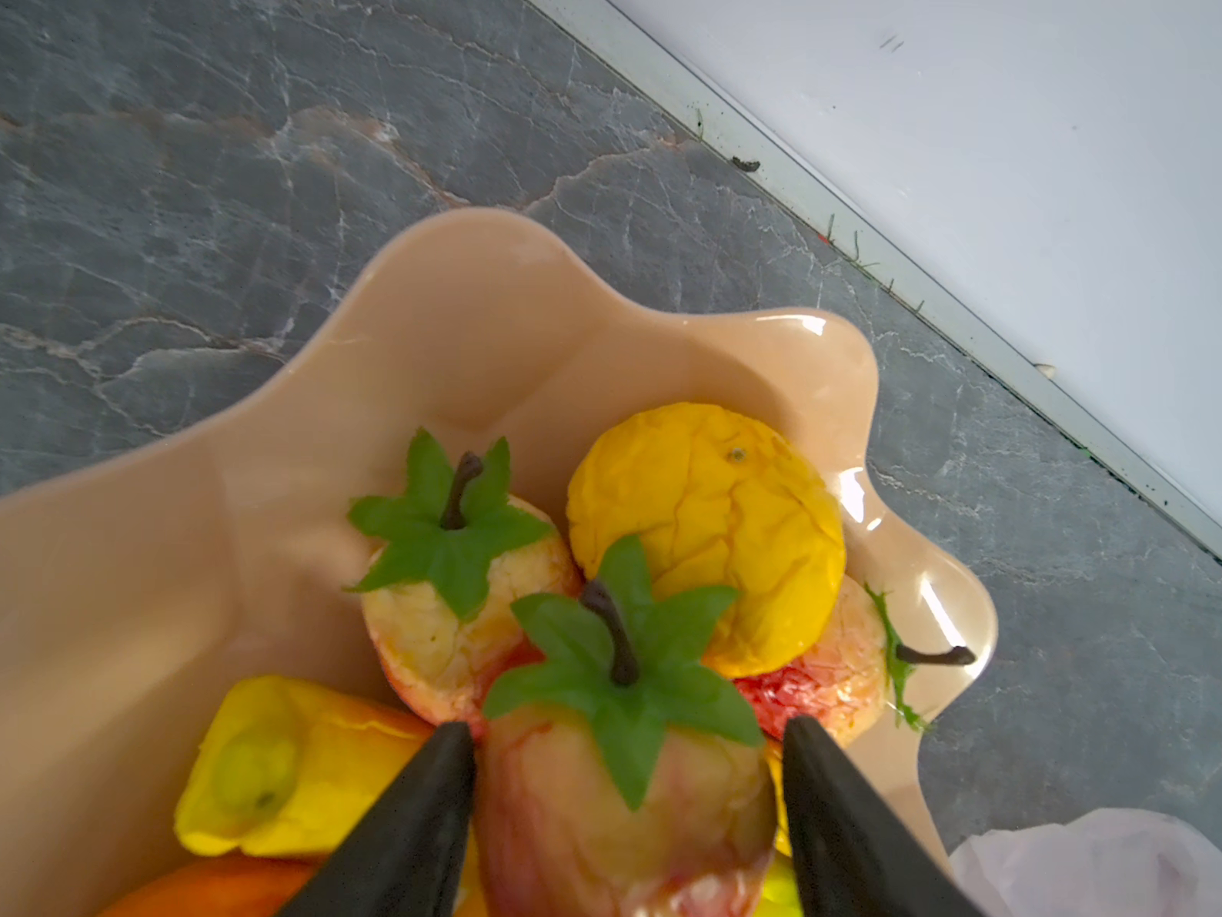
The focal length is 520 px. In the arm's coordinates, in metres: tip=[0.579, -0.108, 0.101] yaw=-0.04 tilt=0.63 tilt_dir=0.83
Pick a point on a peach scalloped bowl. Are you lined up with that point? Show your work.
Peach scalloped bowl: at (72, 620)
Going straight down, the gripper lands at: (612, 756)
Error right in the image ≈ -0.086 m
Error up in the image ≈ 0.025 m
Image right, in the arm's axes = (cos(yaw), sin(yaw)) = (cos(-0.04), sin(-0.04)) = (0.999, -0.040)
Image up, in the arm's axes = (-sin(yaw), cos(yaw)) = (0.040, 0.999)
Move = error right × image right + error up × image up = -0.086 × (0.999, -0.040) + 0.025 × (0.040, 0.999) = (-0.085, 0.028) m
New position = tip + move = (0.579, -0.108) + (-0.085, 0.028) = (0.494, -0.080) m
Length of the move = √((-0.085)² + 0.028²) = 0.089 m
Lined up (within 0.02 m)? 0.089 ≥ 0.02, so no
